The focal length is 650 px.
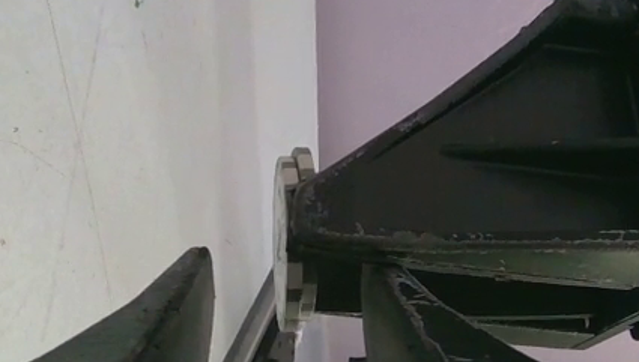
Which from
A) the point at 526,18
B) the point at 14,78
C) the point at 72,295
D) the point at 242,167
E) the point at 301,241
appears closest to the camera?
the point at 301,241

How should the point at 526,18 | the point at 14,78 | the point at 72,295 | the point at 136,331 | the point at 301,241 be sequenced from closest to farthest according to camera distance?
the point at 136,331 → the point at 301,241 → the point at 14,78 → the point at 72,295 → the point at 526,18

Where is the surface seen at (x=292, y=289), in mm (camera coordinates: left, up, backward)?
(6, -23, -138)

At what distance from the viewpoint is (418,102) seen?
0.698 metres

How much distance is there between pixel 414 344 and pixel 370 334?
30mm

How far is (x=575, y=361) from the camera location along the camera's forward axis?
74.4 cm

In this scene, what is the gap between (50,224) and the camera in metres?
0.235

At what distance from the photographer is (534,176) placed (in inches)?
5.39

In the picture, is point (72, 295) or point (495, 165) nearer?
point (495, 165)

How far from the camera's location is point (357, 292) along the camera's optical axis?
15.5 centimetres

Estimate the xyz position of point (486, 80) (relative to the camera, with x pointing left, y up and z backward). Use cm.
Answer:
(-3.7, 2.2, -14.4)

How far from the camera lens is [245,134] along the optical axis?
454 mm

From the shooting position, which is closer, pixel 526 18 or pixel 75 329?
pixel 75 329

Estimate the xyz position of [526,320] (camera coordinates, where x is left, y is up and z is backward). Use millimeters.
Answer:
(-52, -35, -166)

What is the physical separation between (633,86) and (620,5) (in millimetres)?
19

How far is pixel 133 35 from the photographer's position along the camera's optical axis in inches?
11.23

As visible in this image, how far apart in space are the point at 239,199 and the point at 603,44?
0.329 meters

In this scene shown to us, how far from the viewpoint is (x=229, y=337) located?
45.3 cm

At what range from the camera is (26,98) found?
216 mm

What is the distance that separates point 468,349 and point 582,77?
0.285 feet

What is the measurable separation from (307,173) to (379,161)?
0.015m

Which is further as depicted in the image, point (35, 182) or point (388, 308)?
point (35, 182)

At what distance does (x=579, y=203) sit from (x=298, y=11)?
471 mm
